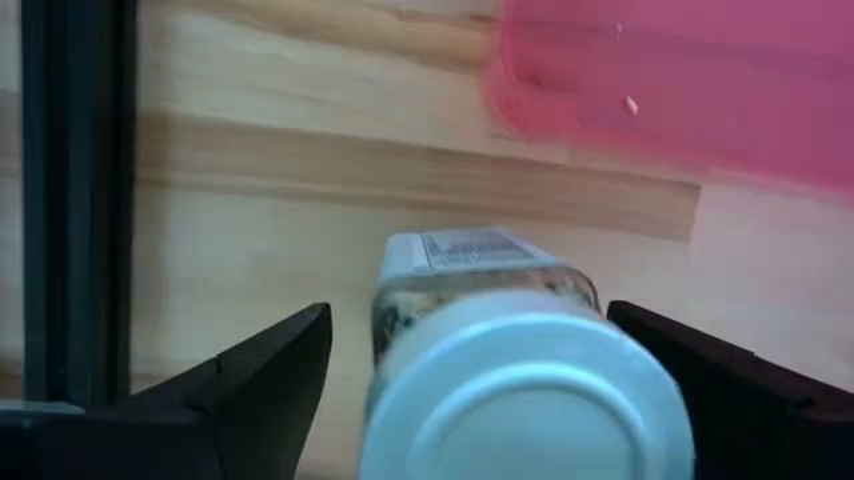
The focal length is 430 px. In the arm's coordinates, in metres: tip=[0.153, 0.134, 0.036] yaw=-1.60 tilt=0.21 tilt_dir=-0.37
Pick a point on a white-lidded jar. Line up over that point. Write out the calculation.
White-lidded jar: pixel (521, 394)
Where the gripper would land: (470, 319)
Offset right in the image ≈ -0.002 m
Offset up in the image ≈ 0.010 m (measured parallel to the ground, though from here the point appears below the landing spot)
Image right, in the arm's axes = (cos(yaw), sin(yaw)) = (cos(-1.60), sin(-1.60)) = (-0.029, -1.000)
Image up, in the arm's axes = (-sin(yaw), cos(yaw)) = (1.000, -0.029)
Move = offset right × image right + offset up × image up = -0.002 × (-0.029, -1.000) + 0.010 × (1.000, -0.029) = (0.010, 0.002) m
New position = tip + move = (0.153, 0.134) + (0.010, 0.002) = (0.163, 0.136) m
Distance to move = √(0.010² + 0.002²) = 0.010 m
Lined up before the move (within 0.02 m)? 0.010 < 0.02, so yes
